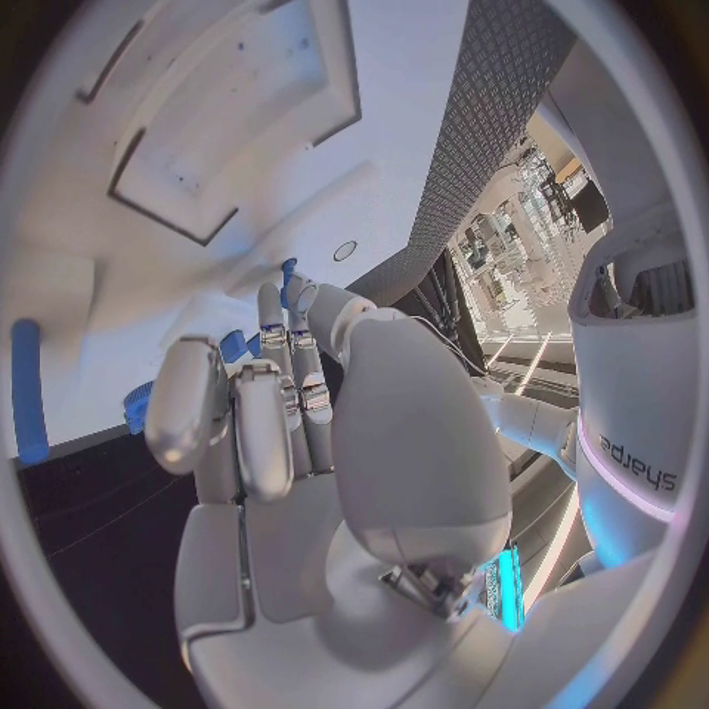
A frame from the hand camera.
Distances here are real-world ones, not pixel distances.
Question: Distance, the spot at column 362, row 139 to the spot at column 284, row 225?
Answer: Around 5.5 centimeters

Question: Please tell me the depth of the spot at column 362, row 139 as seen from the camera.
Answer: Around 7.6 centimeters

Question: Determine whether the spot at column 499, row 242 or the spot at column 229, row 315 is closer to the camera.
Answer: The spot at column 229, row 315

Question: Depth-wise, the spot at column 284, row 225 or the spot at column 433, row 232: which comes first?
Answer: The spot at column 284, row 225

Question: distance between the spot at column 458, row 163 and the spot at column 433, row 232?
Answer: Around 13.3 centimeters

Question: What's the depth to the spot at column 458, row 163?
Answer: Around 12.8 centimeters

Question: Let me know the depth of the spot at column 346, row 222.
Answer: Around 13.0 centimeters

